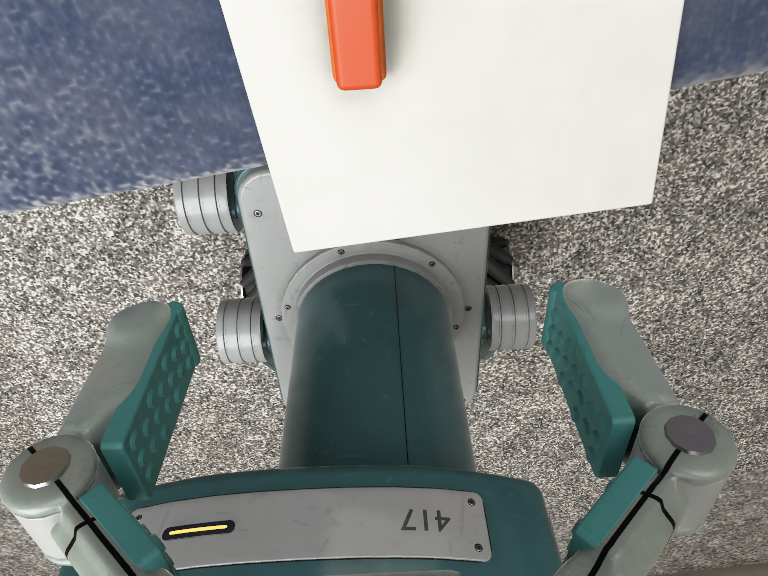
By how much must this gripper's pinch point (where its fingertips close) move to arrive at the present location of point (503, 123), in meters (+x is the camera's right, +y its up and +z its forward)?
(0.056, 0.079, 0.144)

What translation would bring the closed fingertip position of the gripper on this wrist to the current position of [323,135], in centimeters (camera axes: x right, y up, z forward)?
(-2.4, 7.4, 14.5)

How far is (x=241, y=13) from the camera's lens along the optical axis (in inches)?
9.15

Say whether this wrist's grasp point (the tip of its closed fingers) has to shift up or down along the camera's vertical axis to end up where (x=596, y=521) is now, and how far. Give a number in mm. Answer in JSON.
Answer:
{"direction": "down", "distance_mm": 24}

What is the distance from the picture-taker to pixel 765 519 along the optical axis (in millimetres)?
1882

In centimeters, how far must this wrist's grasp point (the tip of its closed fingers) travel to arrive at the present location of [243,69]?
16.8

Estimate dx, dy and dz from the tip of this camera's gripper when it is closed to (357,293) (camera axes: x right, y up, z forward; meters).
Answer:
(-0.023, 0.001, 0.459)

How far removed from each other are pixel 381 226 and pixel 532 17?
0.374ft

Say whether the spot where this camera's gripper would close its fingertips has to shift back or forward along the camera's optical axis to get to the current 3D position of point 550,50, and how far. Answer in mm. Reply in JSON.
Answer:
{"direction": "forward", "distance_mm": 125}

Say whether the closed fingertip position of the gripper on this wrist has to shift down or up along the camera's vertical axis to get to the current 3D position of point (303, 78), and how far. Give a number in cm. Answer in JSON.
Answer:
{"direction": "up", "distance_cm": 9.3}

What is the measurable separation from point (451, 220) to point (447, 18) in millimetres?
94

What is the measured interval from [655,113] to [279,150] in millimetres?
168

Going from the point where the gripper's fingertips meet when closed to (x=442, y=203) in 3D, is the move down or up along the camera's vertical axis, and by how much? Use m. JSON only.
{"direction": "up", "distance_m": 0.047}

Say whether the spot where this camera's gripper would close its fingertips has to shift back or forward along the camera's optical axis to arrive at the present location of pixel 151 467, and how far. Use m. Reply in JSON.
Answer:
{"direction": "back", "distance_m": 0.023}

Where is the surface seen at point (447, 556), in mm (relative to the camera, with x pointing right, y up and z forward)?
(34, -142, 317)

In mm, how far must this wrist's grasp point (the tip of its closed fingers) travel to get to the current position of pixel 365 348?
401

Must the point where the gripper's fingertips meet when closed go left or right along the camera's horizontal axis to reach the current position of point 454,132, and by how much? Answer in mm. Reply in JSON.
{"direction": "right", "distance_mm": 35}

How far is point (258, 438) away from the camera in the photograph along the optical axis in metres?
1.552

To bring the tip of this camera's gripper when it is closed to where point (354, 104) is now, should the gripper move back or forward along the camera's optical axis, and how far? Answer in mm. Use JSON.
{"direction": "forward", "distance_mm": 137}

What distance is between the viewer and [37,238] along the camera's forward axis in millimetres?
1148
